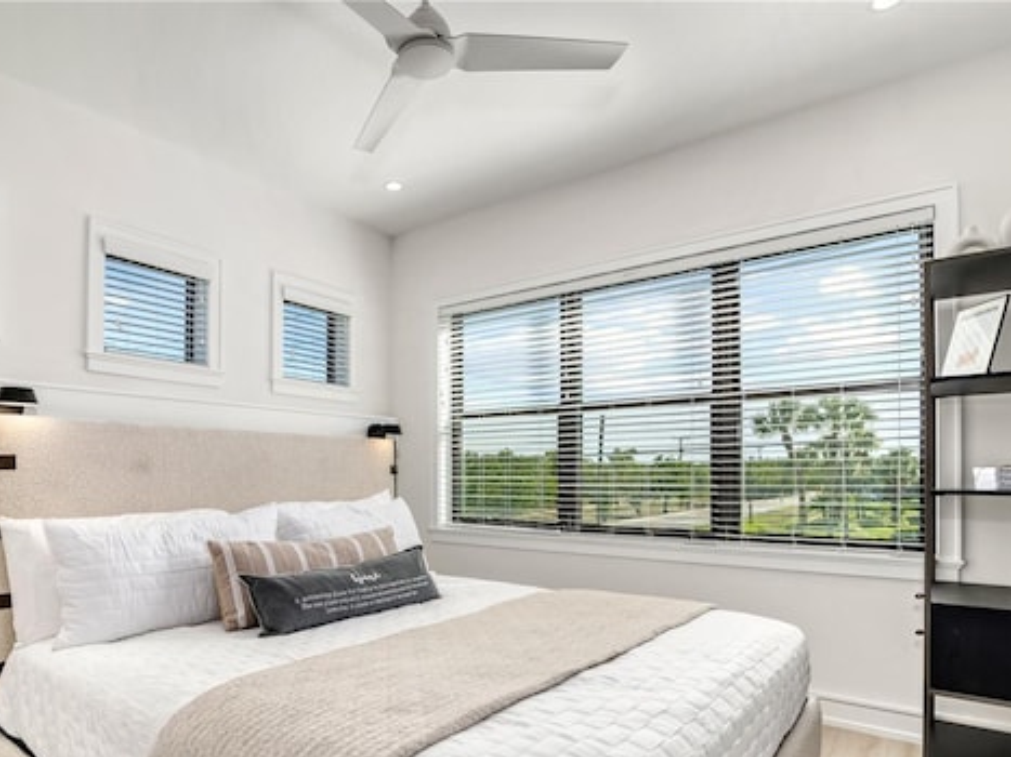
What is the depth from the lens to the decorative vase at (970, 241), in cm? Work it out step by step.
Opposite edges: (950, 249), (995, 242)
Actual size across the line of sight ~ 16.4 cm
Apparent size = sqrt((995 - 950)**2 + (249 - 242)**2) = 46 px
Focal length ~ 680 px
Depth = focal length * actual size / apparent size = 680 * 16.4 / 46 = 242.4 cm
